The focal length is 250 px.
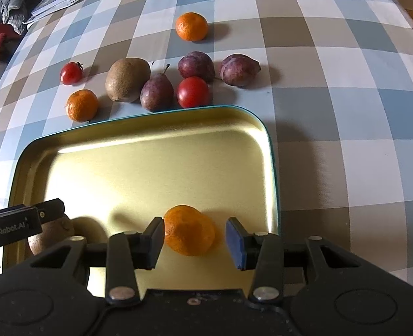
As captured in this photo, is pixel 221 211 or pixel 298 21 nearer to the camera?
pixel 221 211

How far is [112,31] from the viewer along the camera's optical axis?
37.2cm

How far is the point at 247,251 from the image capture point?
0.319ft

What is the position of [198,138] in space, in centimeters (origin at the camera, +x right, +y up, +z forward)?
(-0.8, 2.9, 24.5)

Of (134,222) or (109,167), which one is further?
(109,167)

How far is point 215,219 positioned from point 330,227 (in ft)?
0.341

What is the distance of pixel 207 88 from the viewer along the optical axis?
0.251 metres

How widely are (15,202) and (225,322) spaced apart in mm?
322

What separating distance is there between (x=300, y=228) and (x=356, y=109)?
0.140m

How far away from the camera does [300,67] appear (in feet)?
0.842

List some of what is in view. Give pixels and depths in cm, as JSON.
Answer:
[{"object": "mandarin", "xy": [189, 230], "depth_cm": 17.8}]

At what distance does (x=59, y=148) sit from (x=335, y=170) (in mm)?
322

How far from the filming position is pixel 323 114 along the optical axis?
0.230 meters

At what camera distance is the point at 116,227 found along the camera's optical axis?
0.234 m

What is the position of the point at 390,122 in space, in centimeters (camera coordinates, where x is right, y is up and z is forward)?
(20.1, 4.8, 20.9)

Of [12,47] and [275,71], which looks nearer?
[275,71]

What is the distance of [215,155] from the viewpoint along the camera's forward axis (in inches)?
9.30

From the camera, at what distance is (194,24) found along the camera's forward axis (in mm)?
282
